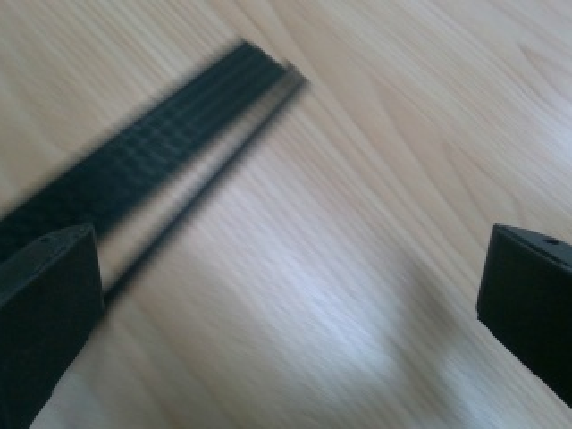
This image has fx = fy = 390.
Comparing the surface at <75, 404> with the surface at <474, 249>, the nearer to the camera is the surface at <75, 404>.
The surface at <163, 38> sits 13.5 centimetres from the camera.
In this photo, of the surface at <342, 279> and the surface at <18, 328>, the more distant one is the surface at <342, 279>.
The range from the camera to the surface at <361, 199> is 12.1 centimetres.
